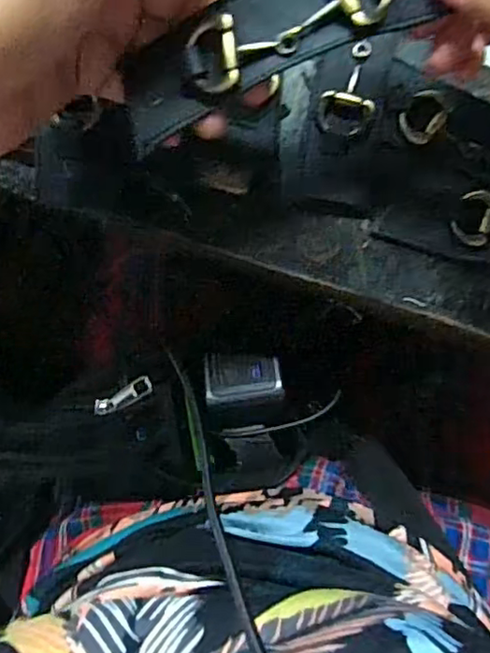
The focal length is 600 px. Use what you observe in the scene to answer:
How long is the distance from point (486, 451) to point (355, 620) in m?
0.29

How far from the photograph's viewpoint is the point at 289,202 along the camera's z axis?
0.30 metres

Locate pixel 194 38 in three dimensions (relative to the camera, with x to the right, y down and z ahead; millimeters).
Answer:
(-19, -101, 211)

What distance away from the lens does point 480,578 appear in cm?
38.7

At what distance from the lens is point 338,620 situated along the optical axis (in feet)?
0.83

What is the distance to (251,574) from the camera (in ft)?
0.98

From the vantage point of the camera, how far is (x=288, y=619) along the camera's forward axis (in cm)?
25.6

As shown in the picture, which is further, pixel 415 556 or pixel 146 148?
pixel 415 556

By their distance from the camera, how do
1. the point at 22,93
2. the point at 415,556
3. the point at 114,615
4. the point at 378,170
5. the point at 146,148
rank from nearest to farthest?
the point at 22,93 < the point at 146,148 < the point at 114,615 < the point at 378,170 < the point at 415,556

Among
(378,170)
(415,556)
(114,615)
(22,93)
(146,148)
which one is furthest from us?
(415,556)

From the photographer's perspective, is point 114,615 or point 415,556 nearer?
point 114,615

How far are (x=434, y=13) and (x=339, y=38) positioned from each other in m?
0.04

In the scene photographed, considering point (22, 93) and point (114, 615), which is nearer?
point (22, 93)

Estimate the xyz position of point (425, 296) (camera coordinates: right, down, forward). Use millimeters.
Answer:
(85, -14, 300)

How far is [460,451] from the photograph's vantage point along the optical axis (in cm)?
49.4

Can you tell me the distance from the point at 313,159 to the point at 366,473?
0.22 m

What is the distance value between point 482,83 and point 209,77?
153mm

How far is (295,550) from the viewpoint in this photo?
0.32 m

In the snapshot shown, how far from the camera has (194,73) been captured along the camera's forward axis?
212mm

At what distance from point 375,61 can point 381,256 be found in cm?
9.0

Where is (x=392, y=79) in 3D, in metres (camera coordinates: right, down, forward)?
(0.066, -0.115, 0.289)

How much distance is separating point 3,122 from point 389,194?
7.11 inches

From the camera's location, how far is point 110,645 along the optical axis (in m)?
0.24
